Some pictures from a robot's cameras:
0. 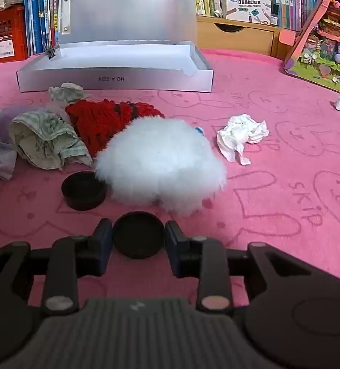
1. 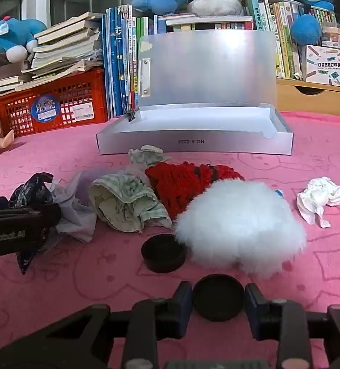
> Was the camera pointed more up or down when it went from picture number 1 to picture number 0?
down
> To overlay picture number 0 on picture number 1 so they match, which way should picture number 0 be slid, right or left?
right
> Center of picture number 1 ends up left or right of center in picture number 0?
left
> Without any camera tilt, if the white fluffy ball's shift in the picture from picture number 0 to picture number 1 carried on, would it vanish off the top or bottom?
bottom
